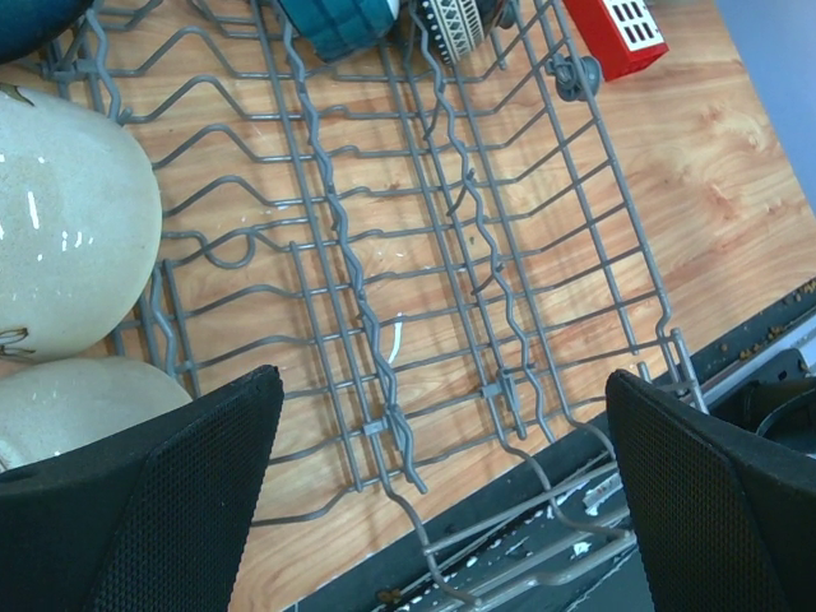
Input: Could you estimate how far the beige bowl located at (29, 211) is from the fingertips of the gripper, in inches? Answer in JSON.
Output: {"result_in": 6.4}
